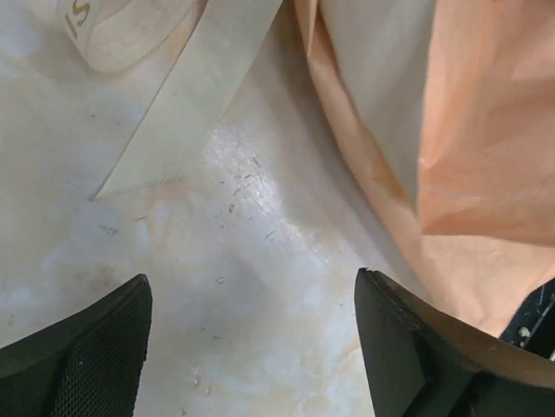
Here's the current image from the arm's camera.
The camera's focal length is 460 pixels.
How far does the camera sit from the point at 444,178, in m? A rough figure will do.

0.17 m.

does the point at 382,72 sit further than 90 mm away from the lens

Yes.

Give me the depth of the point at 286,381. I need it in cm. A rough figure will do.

19 cm.

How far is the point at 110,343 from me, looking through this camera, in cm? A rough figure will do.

10 cm.

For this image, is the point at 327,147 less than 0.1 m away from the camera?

No.

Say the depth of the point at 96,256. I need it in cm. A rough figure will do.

16 cm.

